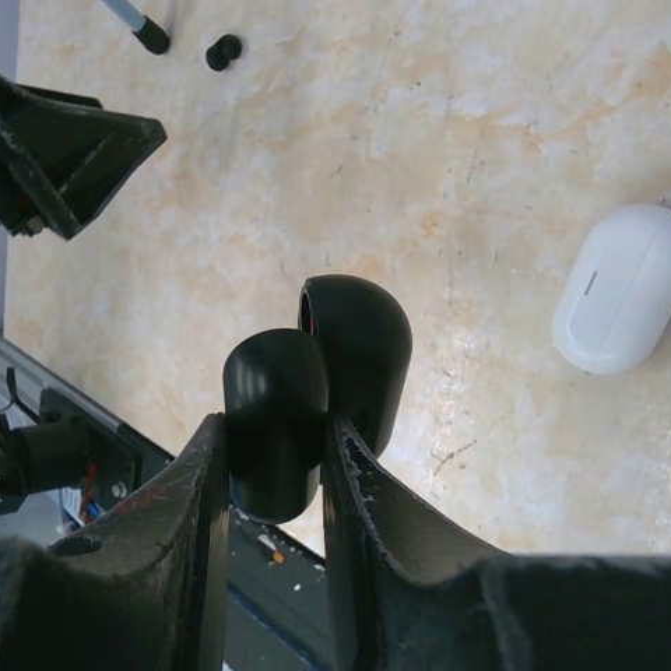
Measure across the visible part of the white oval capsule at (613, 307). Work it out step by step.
Physical span ~ 6.6 cm
Edge pixels: (583, 369), (664, 206)
Span in pixels = sqrt((664 - 583)**2 + (369 - 206)**2) = 182 px
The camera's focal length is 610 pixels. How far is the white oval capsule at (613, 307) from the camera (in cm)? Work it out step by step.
Depth = focal length * physical span / span in pixels = 610 * 6.6 / 182 = 22.1 cm
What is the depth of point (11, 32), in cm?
70.3
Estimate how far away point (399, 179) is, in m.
0.320
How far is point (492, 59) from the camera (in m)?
0.280
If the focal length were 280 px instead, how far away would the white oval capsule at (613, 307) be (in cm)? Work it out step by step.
Depth = focal length * physical span / span in pixels = 280 * 6.6 / 182 = 10.2 cm
